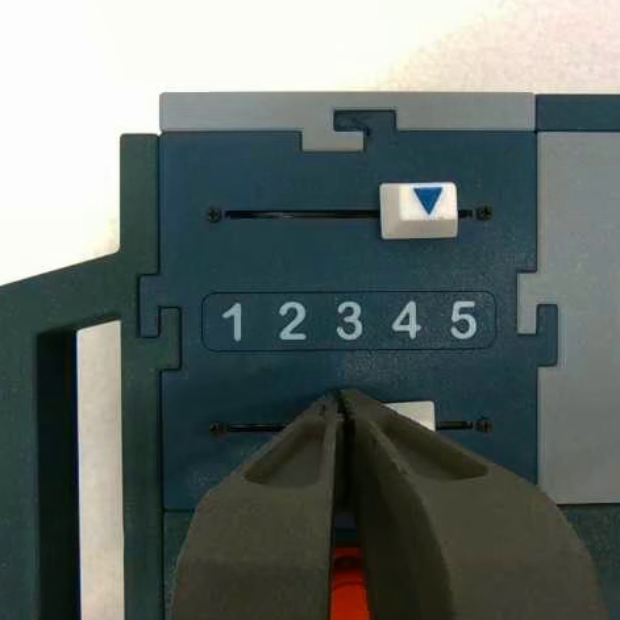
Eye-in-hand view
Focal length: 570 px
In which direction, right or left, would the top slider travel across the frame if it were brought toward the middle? Left.
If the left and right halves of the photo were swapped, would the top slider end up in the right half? No.
